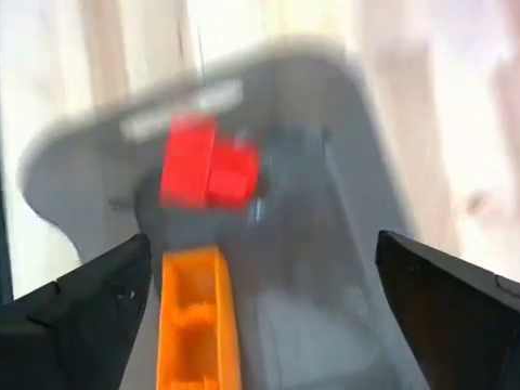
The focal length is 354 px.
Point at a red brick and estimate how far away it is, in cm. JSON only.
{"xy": [209, 162], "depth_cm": 14.3}
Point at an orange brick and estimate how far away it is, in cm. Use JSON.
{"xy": [198, 318], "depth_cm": 17.6}
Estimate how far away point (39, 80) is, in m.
0.235
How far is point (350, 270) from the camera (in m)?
0.194
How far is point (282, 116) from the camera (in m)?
0.200
